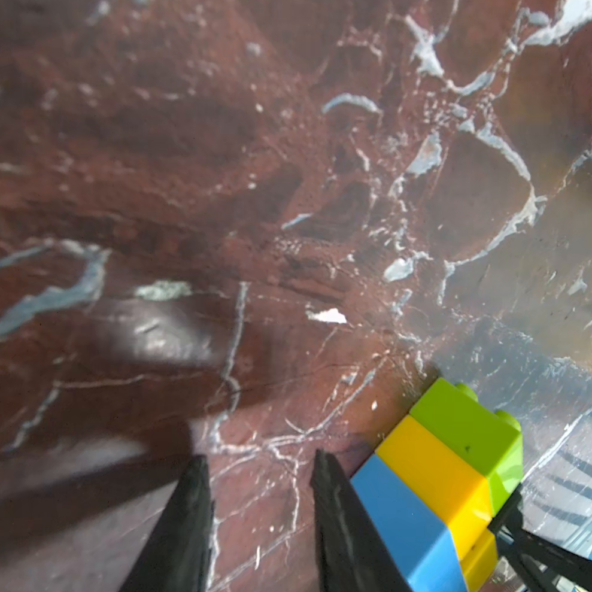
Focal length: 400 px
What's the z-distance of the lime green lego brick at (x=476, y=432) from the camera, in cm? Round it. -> Looks like 15 centimetres.
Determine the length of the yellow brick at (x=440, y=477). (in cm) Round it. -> 5 centimetres end to end.
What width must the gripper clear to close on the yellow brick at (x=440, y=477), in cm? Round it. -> About 2 centimetres across.
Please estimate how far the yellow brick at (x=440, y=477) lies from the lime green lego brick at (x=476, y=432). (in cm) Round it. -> Just about 2 centimetres.
